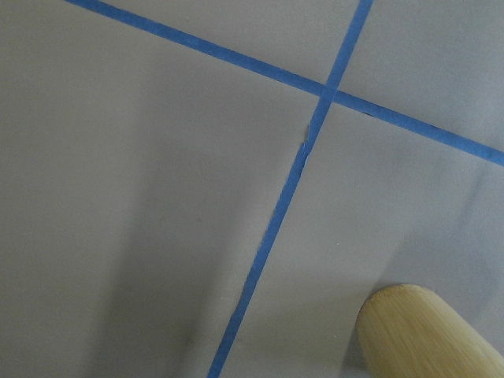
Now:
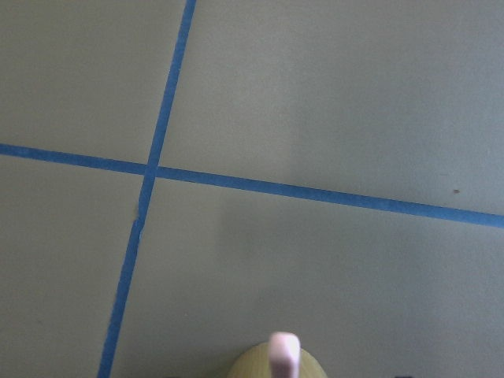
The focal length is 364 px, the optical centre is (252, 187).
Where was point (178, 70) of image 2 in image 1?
out of view
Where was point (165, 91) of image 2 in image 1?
[360, 1]
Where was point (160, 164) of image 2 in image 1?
[339, 87]
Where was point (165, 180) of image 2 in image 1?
[341, 107]
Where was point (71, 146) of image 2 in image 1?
[245, 45]
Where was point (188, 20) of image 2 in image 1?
out of view
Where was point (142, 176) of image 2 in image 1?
[317, 98]
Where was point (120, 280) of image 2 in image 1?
[279, 198]
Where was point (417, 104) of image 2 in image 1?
out of view
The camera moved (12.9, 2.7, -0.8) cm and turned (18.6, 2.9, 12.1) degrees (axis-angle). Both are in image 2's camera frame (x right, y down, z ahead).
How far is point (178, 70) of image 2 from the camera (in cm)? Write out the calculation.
Same point in image 1: out of view, so can't triangulate
Depth by eye ≈ 34.3 cm
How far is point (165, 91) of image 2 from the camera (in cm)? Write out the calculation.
Same point in image 1: (360, 1)
Lens distortion: small
With the camera's turn undone = (360, 1) rotated by (-18.6, -2.9, -12.1) degrees = (305, 119)
Disparity in x = 305 − 165 = 140 px
Pixels from centre = 305 − 252 = 53 px
Depth = (focal length × move right − pixels from centre × move ahead) ÷ disparity = (364 × 12.9 − 53 × (-0.8)) ÷ 140 = (4695.6 − (-42.4)) ÷ 140 = 4738 ÷ 140 = 33.8 cm
